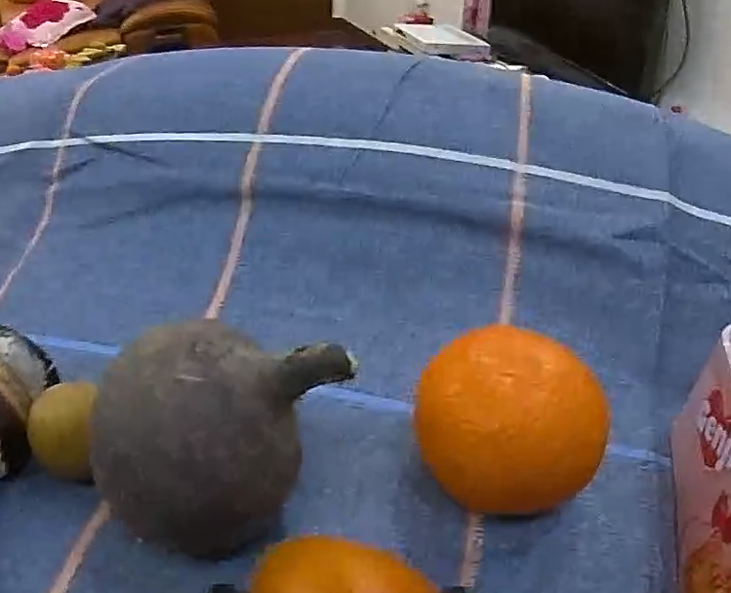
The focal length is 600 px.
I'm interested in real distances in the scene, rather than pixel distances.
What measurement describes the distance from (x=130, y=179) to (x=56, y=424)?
4.60 inches

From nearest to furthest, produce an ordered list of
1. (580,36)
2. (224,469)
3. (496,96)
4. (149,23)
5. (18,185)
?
(224,469) < (496,96) < (18,185) < (580,36) < (149,23)

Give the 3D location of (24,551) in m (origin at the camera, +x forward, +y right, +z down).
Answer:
(0.119, -0.084, 0.058)

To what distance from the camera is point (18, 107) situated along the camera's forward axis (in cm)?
24.2

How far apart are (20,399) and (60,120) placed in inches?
5.89

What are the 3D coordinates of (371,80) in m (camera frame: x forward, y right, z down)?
(0.215, 0.003, -0.082)

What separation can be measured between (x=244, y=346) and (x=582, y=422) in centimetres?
7.4

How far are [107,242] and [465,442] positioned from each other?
15.4 cm

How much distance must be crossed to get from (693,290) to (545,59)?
1.632 metres

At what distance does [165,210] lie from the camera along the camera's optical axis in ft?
0.695

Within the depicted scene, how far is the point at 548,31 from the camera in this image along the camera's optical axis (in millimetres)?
1573

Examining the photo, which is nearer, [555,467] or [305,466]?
[555,467]

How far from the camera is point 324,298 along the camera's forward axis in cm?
18.9

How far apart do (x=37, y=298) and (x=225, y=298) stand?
0.239 feet

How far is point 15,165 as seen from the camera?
0.763 ft

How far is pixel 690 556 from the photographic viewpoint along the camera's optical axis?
0.120 m

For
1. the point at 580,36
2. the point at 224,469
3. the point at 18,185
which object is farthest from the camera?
the point at 580,36

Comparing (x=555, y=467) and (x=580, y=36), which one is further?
(x=580, y=36)

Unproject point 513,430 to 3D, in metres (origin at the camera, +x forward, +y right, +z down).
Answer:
(0.122, 0.031, 0.027)

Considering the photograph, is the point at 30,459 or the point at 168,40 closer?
the point at 30,459

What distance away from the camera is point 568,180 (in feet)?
0.625

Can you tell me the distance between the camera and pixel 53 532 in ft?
0.409

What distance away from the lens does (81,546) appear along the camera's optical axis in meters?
0.122
